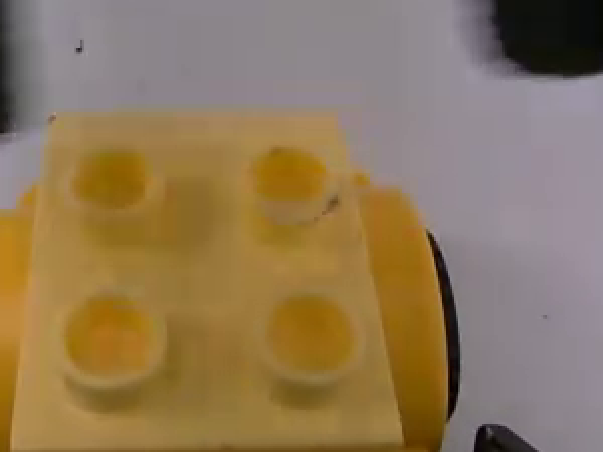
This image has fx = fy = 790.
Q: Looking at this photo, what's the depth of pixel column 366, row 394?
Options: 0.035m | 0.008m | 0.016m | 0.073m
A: 0.073m
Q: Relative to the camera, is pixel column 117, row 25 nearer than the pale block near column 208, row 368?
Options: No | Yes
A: No
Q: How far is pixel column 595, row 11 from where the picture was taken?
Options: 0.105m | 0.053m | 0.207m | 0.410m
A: 0.053m
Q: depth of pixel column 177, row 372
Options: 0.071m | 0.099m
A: 0.071m
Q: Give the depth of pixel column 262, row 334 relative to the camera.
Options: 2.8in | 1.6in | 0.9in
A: 2.8in
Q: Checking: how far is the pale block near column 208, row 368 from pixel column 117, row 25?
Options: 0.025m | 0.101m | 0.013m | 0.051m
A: 0.101m
